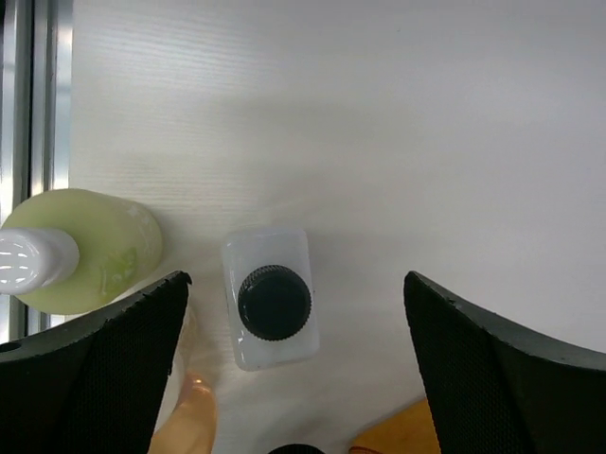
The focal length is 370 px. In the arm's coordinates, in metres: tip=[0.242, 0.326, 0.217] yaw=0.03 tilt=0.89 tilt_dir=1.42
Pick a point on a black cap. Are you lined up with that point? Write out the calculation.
Black cap: at (273, 301)
Spot straight below the gripper: (282, 272)
Gap right in the image ≈ -0.004 m
Gap up in the image ≈ -0.013 m
Image right, in the arm's axes = (cos(yaw), sin(yaw)) = (cos(0.03), sin(0.03)) = (1.000, 0.030)
Image up, in the arm's axes = (-sin(yaw), cos(yaw)) = (-0.030, 1.000)
Move = gap right × image right + gap up × image up = -0.004 × (1.000, 0.030) + (-0.013) × (-0.030, 1.000) = (-0.004, -0.013) m
New position = tip + move = (0.242, 0.326) + (-0.004, -0.013) = (0.238, 0.313) m
Distance to move = √((-0.004)² + (-0.013)²) = 0.014 m
Lined up (within 0.02 m)? 0.014 < 0.02, so yes
